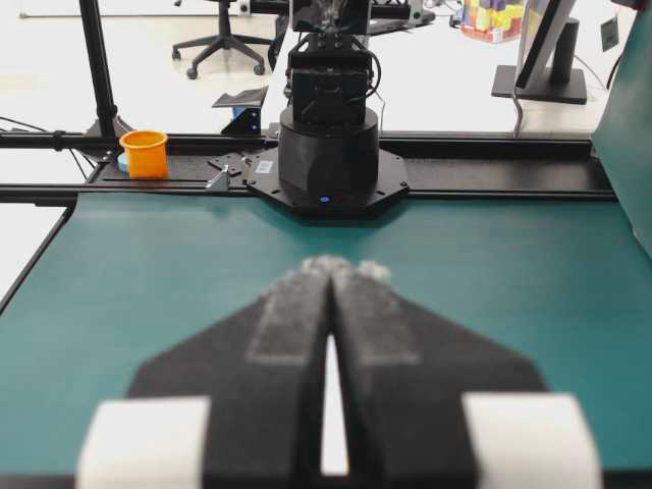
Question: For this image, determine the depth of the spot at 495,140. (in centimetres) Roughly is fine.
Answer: 96 centimeters

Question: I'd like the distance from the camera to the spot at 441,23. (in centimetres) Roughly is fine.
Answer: 173 centimeters

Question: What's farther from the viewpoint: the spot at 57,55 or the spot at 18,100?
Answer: the spot at 57,55

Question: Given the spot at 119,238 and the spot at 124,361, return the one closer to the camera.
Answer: the spot at 124,361

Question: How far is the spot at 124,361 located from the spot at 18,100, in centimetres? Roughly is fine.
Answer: 265 centimeters

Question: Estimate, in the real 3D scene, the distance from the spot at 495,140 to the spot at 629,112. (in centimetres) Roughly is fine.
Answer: 21 centimeters

